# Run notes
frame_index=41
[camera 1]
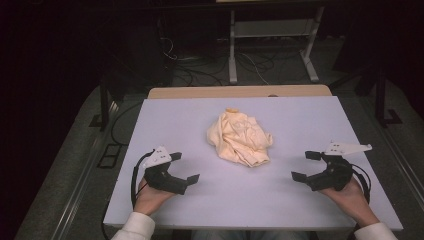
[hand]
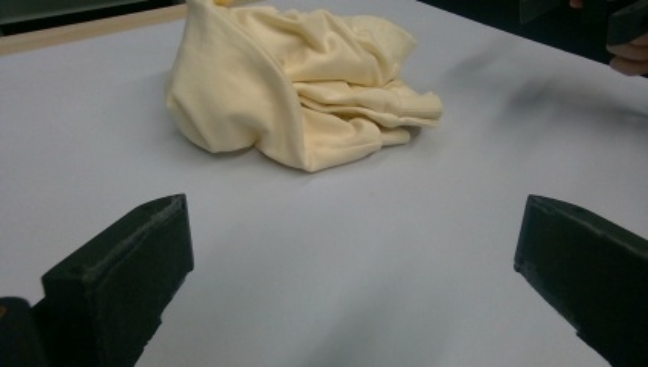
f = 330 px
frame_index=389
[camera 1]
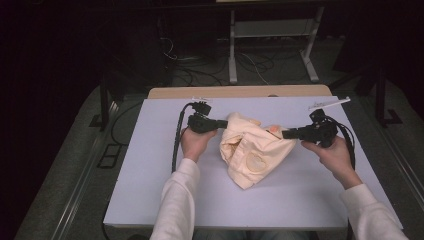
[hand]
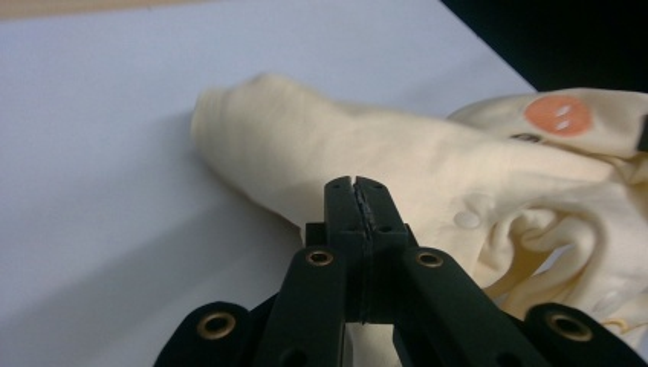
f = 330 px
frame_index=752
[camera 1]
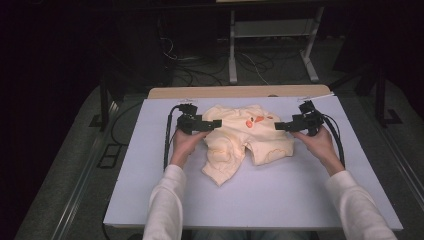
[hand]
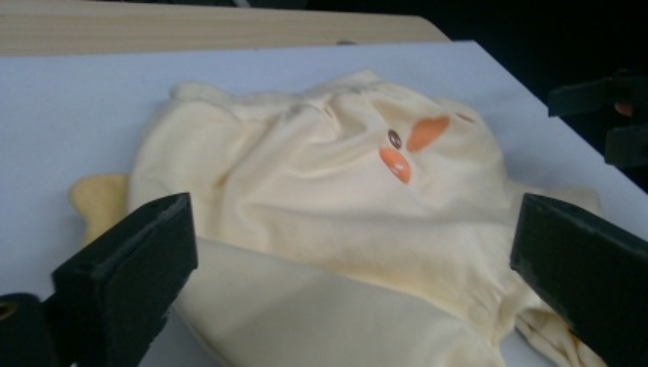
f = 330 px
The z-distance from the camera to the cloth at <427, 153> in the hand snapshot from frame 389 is 153mm.
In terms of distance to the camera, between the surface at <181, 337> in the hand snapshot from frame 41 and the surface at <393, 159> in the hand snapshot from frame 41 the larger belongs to the surface at <393, 159> in the hand snapshot from frame 41.
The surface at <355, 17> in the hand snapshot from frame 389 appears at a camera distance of 363mm.
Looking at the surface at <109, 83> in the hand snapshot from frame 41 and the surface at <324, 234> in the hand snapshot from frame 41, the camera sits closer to the surface at <324, 234> in the hand snapshot from frame 41.
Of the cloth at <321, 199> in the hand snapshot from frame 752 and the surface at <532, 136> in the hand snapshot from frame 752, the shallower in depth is the cloth at <321, 199> in the hand snapshot from frame 752.
